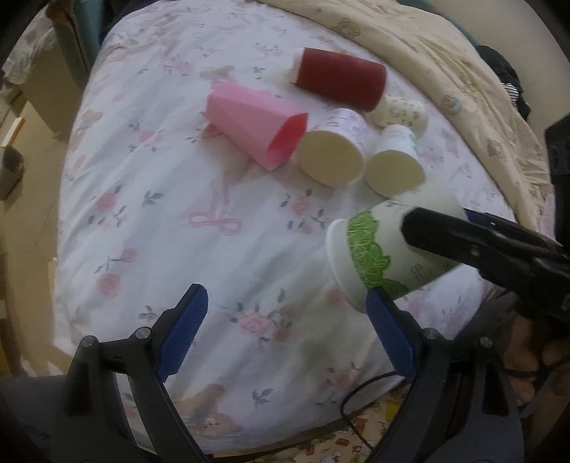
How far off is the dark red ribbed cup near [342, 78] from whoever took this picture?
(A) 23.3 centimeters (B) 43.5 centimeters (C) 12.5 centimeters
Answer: (A)
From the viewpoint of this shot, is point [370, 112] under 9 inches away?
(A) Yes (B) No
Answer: (B)
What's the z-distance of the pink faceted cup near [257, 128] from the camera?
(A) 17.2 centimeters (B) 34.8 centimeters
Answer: (A)
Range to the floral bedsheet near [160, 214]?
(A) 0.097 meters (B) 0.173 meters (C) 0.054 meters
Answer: (B)
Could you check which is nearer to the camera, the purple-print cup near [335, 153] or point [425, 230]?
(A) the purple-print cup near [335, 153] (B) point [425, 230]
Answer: (B)
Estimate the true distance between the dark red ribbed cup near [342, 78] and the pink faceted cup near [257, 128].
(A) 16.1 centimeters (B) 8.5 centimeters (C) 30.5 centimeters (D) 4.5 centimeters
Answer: (A)
